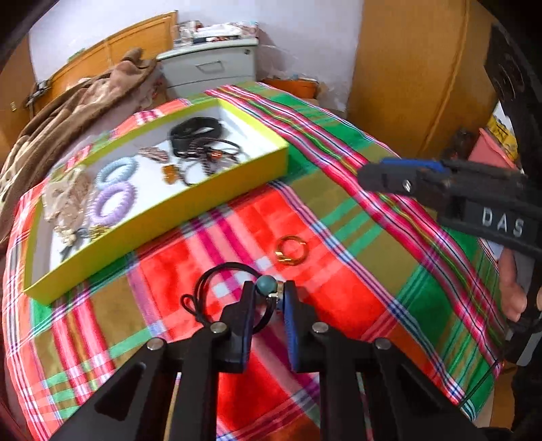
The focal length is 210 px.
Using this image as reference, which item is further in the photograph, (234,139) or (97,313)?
(234,139)

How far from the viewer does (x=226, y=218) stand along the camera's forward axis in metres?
0.161

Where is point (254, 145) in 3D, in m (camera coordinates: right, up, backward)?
(-0.014, 0.094, -0.209)

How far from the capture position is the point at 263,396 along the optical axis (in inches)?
3.66

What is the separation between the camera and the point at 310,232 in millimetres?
157

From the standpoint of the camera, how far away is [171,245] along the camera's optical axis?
0.479 feet

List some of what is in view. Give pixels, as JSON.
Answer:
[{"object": "black hair tie", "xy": [217, 288]}]

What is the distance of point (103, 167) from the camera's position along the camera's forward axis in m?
0.194

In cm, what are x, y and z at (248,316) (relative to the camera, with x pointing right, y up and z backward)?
(-0.8, -3.6, -8.6)

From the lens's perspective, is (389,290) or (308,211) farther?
(308,211)

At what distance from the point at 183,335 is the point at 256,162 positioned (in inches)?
5.34

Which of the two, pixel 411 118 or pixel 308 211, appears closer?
pixel 308 211

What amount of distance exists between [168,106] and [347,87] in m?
1.297

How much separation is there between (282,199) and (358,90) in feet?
4.139

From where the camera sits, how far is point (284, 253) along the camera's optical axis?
147 millimetres

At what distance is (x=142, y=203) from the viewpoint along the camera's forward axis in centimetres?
16.8

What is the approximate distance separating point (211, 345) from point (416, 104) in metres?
0.937

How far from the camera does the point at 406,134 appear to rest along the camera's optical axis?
2.155 feet
